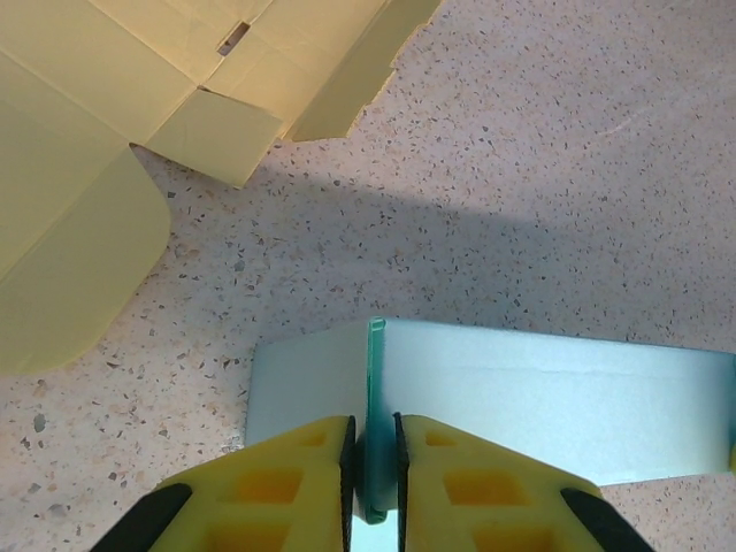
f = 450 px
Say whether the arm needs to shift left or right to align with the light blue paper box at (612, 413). right
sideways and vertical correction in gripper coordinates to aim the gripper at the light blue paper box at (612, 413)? 6.8 cm right; 2.1 cm down
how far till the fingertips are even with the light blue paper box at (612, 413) around 3.0 cm
